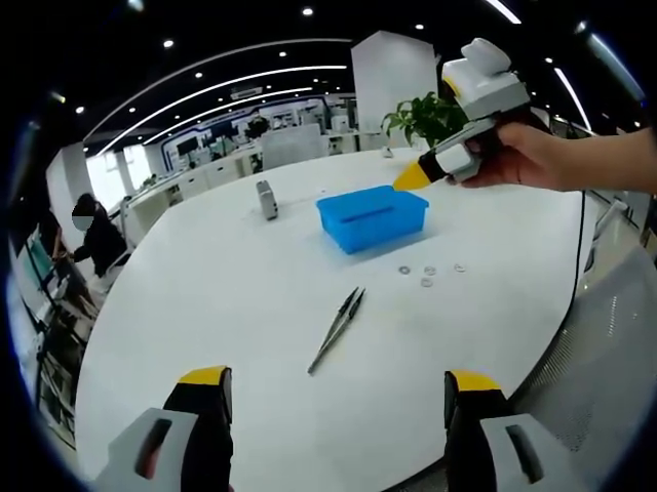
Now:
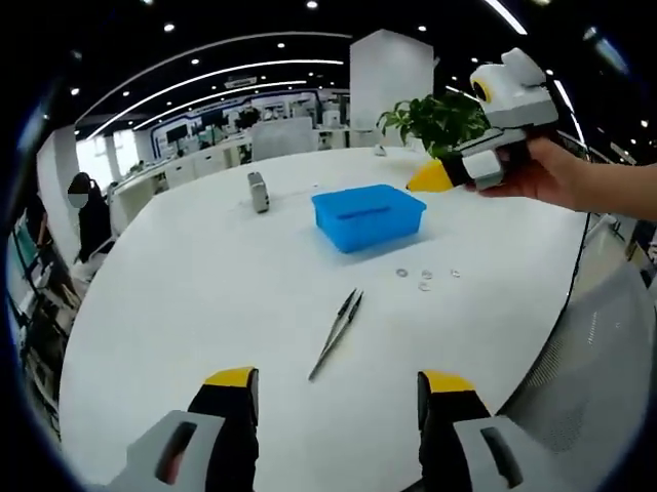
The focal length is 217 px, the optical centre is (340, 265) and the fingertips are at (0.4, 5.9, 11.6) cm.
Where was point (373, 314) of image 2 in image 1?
[375, 311]
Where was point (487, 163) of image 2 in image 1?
[458, 156]
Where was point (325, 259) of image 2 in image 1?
[331, 261]
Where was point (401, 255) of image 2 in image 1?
[405, 253]
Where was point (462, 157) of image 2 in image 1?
[436, 153]
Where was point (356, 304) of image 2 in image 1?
[357, 302]
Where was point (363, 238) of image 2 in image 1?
[367, 239]
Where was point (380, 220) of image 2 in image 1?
[383, 221]
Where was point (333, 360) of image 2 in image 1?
[335, 356]
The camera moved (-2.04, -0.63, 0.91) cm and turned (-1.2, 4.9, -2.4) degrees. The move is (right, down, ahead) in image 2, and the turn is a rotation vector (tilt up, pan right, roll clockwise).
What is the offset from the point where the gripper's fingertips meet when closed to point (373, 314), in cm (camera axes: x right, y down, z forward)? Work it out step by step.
In image 1: (375, 311)
Lens distortion: small
With the camera's turn undone = (375, 311) rotated by (1.2, -4.9, 2.4) degrees = (354, 307)
Parallax in x = 354 - 373 = -19 px
Pixels from centre = 354 - 340 = 14 px
Depth = (focal length * move right - pixels from centre * move ahead) / parallax = (217 * (-2.04) - 14 * 0.91) / (-19) = (-442.68 - 12.74) / (-19) = -455.42 / (-19) = 24.0 cm
Right of the camera = (x - centre x) * depth / focal length = (373 - 340) * 24.0 / 217 = 3.6 cm
Down from the camera = (y - centre y) * depth / focal length = (314 - 265) * 24.0 / 217 = 5.4 cm
From the fingertips = (right, down, depth) - fingertips = (3.6, 5.4, 24.0) - (0.4, 5.9, 11.6) = (3.2, -0.5, 12.4) cm
Is that point where the fingertips would close? no
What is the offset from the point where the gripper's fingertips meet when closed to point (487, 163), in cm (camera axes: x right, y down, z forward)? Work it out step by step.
In image 1: (458, 156)
Lens distortion: too large to triangulate
Estimated depth ~ 13.4 cm
Right of the camera ~ 12.1 cm
Down from the camera ~ -8.5 cm
From the fingertips = (right, down, depth) - fingertips = (12.1, -8.5, 13.4) - (0.4, 5.9, 11.6) = (11.7, -14.4, 1.8) cm
Is that point where the fingertips would close? no
